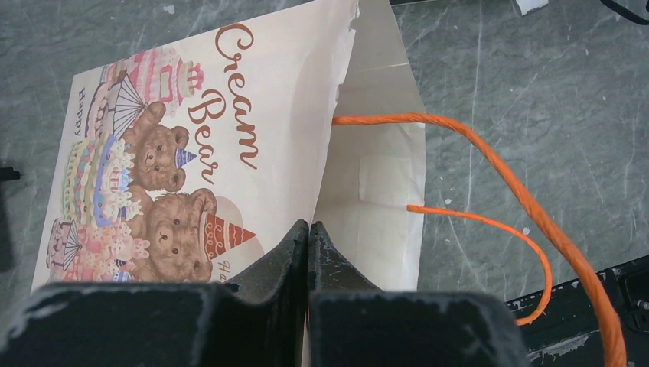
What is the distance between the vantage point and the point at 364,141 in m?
0.271

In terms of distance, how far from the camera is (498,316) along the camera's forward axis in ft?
0.106

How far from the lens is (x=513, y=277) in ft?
1.299

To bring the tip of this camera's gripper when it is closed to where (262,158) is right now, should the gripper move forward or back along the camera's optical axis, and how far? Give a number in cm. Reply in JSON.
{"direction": "forward", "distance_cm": 5.1}

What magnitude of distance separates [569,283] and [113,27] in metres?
0.622

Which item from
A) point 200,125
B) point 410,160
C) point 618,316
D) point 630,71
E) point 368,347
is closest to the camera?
point 368,347

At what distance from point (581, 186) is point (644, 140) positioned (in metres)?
0.119

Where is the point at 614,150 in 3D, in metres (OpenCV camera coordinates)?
(0.384, -0.047, 0.431)

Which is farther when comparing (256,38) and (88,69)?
(88,69)

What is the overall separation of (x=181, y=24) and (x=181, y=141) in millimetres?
223

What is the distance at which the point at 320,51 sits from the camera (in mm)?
176

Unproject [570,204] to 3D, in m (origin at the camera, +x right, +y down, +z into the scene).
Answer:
(0.314, 0.024, 0.415)

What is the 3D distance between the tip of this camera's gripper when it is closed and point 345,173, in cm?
13.6

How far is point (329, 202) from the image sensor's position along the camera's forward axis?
0.285 meters

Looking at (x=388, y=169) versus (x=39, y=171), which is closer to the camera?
(x=388, y=169)

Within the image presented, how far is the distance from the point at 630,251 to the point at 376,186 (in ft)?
1.258

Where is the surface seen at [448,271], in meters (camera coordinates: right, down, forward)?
(0.148, 0.102, 0.388)

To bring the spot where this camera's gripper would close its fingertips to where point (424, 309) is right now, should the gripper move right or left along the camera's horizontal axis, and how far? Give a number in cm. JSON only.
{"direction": "right", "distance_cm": 1.6}

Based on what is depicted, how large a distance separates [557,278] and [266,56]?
42.7 cm

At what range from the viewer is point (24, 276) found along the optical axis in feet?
1.095

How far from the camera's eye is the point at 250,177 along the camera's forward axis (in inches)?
8.04

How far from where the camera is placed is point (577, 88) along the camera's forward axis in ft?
1.426

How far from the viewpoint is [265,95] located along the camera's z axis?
0.201 metres

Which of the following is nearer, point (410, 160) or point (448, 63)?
point (410, 160)

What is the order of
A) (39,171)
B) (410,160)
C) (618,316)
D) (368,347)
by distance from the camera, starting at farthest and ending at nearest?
(618,316), (39,171), (410,160), (368,347)

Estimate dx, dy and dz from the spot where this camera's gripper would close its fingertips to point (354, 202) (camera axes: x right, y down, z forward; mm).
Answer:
(33, -3, 134)
